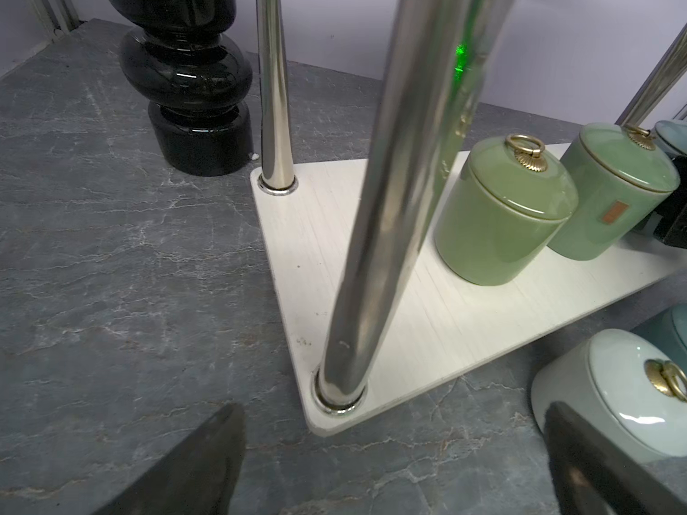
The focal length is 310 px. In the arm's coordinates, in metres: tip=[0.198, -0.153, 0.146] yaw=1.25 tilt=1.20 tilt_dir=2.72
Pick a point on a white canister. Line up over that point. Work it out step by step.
White canister: pixel (615, 378)
Going straight down, the gripper lands at: (333, 476)
Error right in the image ≈ 0.157 m
Error up in the image ≈ 0.042 m
Image right, in the arm's axes = (cos(yaw), sin(yaw)) = (cos(1.25), sin(1.25)) = (0.315, 0.949)
Image up, in the arm's axes = (-sin(yaw), cos(yaw)) = (-0.949, 0.315)
Move = error right · image right + error up · image up = 0.157 · (0.315, 0.949) + 0.042 · (-0.949, 0.315) = (0.010, 0.162) m
Target = tip + move = (0.198, -0.153) + (0.010, 0.162) = (0.208, 0.009) m
Distance to move = √(0.010² + 0.162²) = 0.162 m
Lined up before moving (within 0.02 m)? 0.162 ≥ 0.02, so no
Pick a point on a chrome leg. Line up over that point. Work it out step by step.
Chrome leg: pixel (388, 229)
Going straight down, the gripper lands at: (333, 476)
Error right in the image ≈ -0.015 m (measured in the arm's xy plane; from this camera angle, the point appears right of the landing spot)
Error up in the image ≈ 0.020 m
Image right, in the arm's axes = (cos(yaw), sin(yaw)) = (cos(1.25), sin(1.25)) = (0.315, 0.949)
Image up, in the arm's axes = (-sin(yaw), cos(yaw)) = (-0.949, 0.315)
Move = error right · image right + error up · image up = -0.015 · (0.315, 0.949) + 0.020 · (-0.949, 0.315) = (-0.024, -0.008) m
Target = tip + move = (0.198, -0.153) + (-0.024, -0.008) = (0.174, -0.161) m
Distance to move = √((-0.024)² + (-0.008)²) = 0.025 m
Lined up before moving (within 0.02 m)? 0.025 ≥ 0.02, so no
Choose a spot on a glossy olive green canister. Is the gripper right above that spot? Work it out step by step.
Glossy olive green canister: pixel (512, 201)
Going straight down, the gripper lands at: (333, 476)
Error right in the image ≈ 0.073 m
Error up in the image ≈ 0.111 m
Image right, in the arm's axes = (cos(yaw), sin(yaw)) = (cos(1.25), sin(1.25)) = (0.315, 0.949)
Image up, in the arm's axes = (-sin(yaw), cos(yaw)) = (-0.949, 0.315)
Move = error right · image right + error up · image up = 0.073 · (0.315, 0.949) + 0.111 · (-0.949, 0.315) = (-0.082, 0.104) m
Target = tip + move = (0.198, -0.153) + (-0.082, 0.104) = (0.116, -0.049) m
Distance to move = √((-0.082)² + 0.104²) = 0.132 m
Lined up (within 0.02 m)? 0.132 ≥ 0.02, so no
